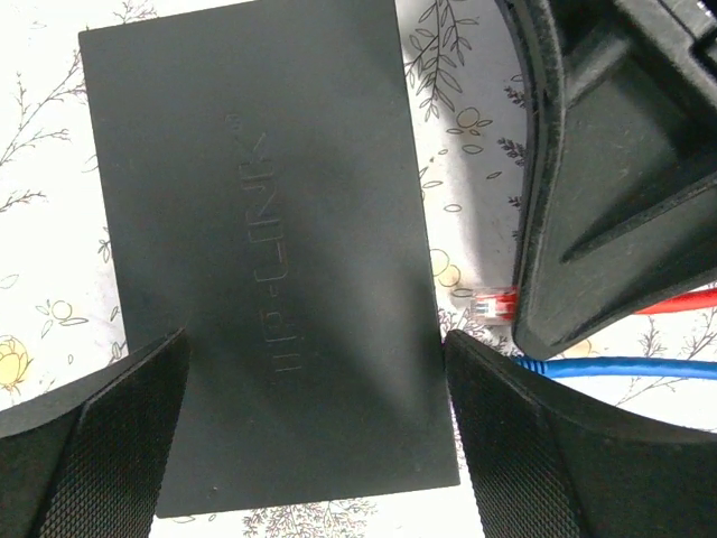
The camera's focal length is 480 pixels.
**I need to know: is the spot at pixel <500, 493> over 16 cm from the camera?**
no

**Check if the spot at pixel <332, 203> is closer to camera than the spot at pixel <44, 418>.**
no

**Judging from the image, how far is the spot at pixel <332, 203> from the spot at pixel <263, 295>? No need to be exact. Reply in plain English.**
The spot at pixel <263, 295> lies at a distance from the spot at pixel <332, 203> of about 4 cm.

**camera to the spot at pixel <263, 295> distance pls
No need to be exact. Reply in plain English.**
Relative to the camera, the spot at pixel <263, 295> sits at a depth of 17 cm.

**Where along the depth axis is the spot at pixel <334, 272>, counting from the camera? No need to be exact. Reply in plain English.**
By my estimate, the spot at pixel <334, 272> is 17 cm from the camera.

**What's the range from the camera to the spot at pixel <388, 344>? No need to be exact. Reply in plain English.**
The distance from the camera to the spot at pixel <388, 344> is 18 cm.

